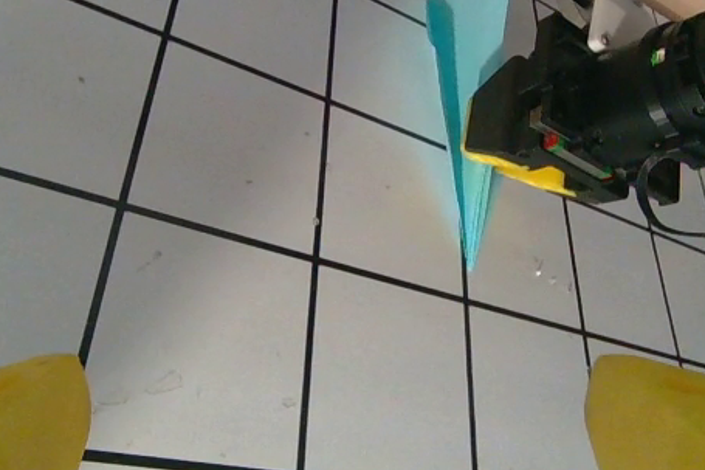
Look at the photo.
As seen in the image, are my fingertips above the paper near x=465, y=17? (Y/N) N
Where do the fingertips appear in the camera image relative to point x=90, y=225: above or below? below
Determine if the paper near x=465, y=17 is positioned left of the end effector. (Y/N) N
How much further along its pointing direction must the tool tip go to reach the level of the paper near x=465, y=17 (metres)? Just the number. 0.351
